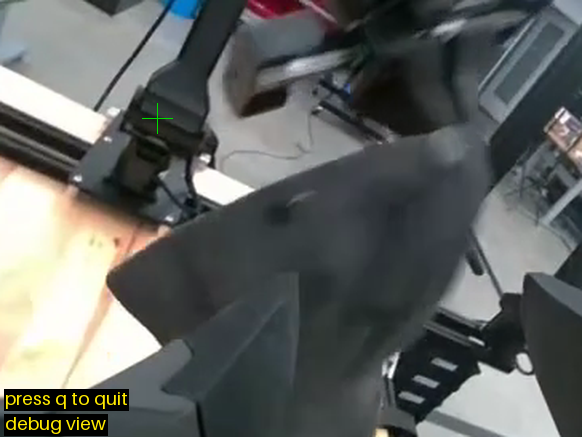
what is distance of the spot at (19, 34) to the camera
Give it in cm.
265 centimetres

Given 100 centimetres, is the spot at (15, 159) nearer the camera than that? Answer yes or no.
yes

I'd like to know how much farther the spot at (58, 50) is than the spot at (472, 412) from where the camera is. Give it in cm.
44 centimetres

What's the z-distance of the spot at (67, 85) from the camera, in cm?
253 centimetres

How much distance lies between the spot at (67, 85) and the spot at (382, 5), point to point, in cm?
257 centimetres

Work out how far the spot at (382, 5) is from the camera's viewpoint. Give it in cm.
23 centimetres

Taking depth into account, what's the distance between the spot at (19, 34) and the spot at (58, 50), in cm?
17 centimetres

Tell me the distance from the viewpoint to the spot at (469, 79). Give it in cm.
24 centimetres

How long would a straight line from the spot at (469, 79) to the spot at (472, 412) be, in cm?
238 centimetres

